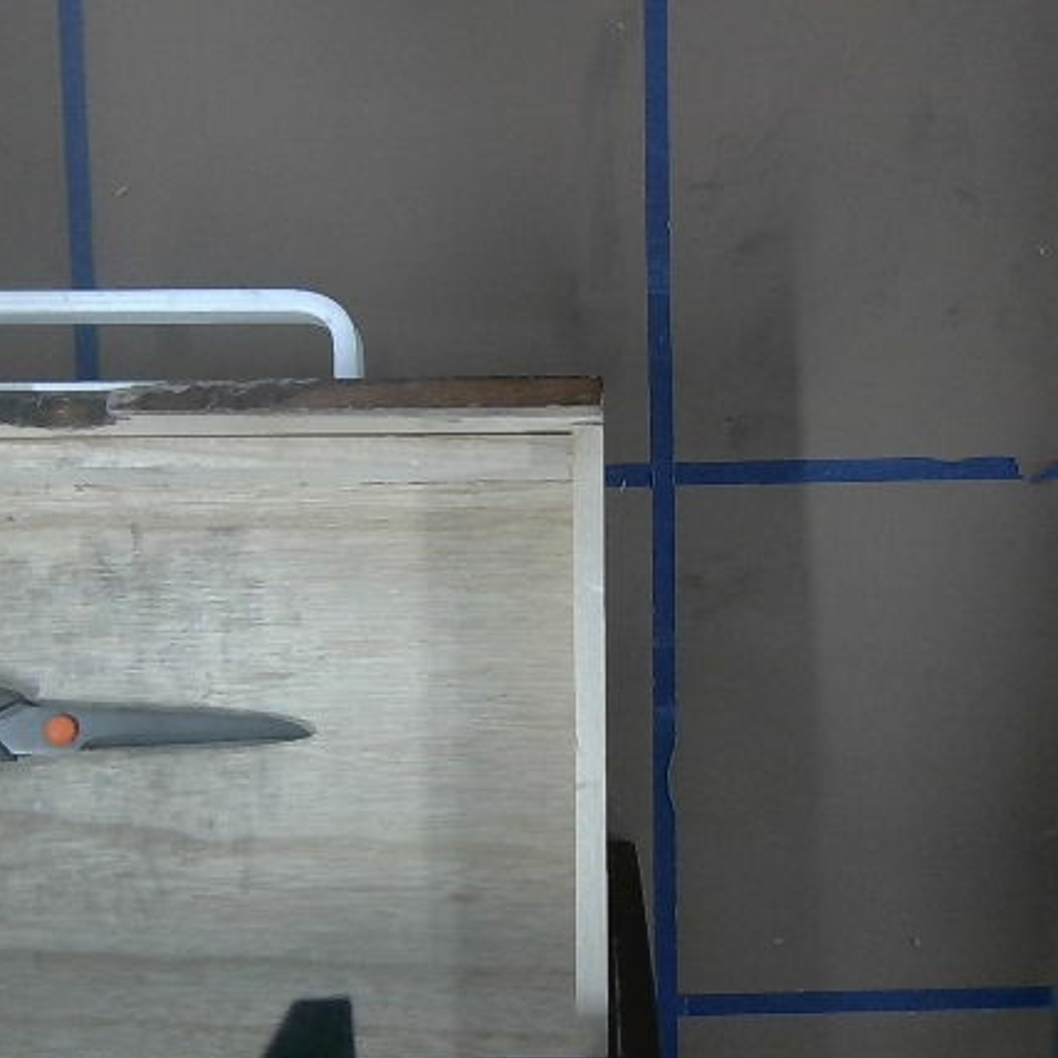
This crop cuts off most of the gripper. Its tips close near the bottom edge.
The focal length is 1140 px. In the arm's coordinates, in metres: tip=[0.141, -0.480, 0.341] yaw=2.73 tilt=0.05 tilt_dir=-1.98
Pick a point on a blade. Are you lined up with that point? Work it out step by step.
Blade: at (53, 727)
Going straight down, the gripper lands at: (641, 690)
Offset right in the picture ≈ -0.199 m
Offset up in the picture ≈ 0.006 m (measured in the arm's xy plane; from this camera angle, the point appears below the landing spot)
Picture right, in the arm's axes = (cos(yaw), sin(yaw)) = (cos(2.73), sin(2.73)) = (-0.916, 0.400)
Picture up, in the arm's axes = (-sin(yaw), cos(yaw)) = (-0.400, -0.916)
Move = offset right × picture right + offset up × picture up = -0.199 × (-0.916, 0.400) + 0.006 × (-0.400, -0.916) = (0.180, -0.085) m
New position = tip + move = (0.141, -0.480) + (0.180, -0.085) = (0.321, -0.565) m
Length of the move = √(0.180² + (-0.085)²) = 0.199 m
Lined up (within 0.02 m)? 0.199 ≥ 0.02, so no
